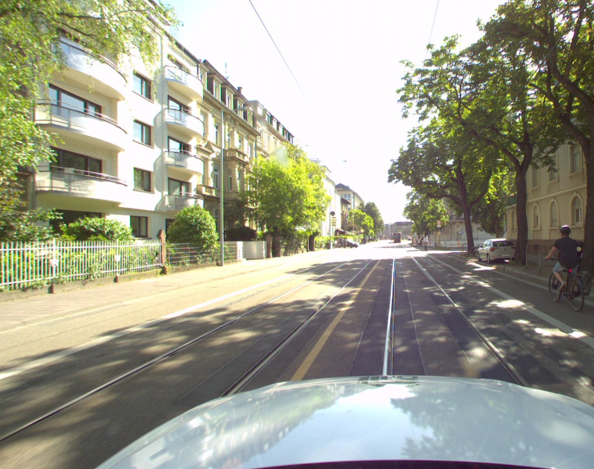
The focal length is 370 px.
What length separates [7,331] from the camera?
792cm

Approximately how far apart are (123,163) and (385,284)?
1807cm

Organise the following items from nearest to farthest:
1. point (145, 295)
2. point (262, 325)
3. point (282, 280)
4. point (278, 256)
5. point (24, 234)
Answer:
point (262, 325), point (145, 295), point (282, 280), point (24, 234), point (278, 256)

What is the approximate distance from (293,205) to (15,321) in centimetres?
2602

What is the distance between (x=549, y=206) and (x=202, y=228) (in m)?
21.3

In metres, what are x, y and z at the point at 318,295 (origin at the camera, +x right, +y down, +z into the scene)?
(0.66, 1.63, 10.21)

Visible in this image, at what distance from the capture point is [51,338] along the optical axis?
23.1 ft

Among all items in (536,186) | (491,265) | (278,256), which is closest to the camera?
(491,265)

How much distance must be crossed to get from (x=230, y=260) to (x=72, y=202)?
7.90 metres

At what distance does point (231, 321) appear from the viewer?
297 inches

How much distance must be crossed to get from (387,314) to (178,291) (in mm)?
7511

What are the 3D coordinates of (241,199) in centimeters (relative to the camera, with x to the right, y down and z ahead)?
(-450, -307, 3520)

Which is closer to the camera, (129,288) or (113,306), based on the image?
(113,306)

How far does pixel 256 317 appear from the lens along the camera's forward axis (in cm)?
772

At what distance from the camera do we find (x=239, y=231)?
113ft

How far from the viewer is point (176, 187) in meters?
29.8

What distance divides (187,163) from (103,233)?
10.6 metres

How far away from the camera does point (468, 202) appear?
1143 inches

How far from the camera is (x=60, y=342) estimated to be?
265 inches

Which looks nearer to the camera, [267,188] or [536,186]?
[536,186]

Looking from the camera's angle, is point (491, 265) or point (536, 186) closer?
point (491, 265)

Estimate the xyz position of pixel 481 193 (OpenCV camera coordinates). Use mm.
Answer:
(17590, -3856, 32531)

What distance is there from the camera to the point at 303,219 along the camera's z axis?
1356 inches
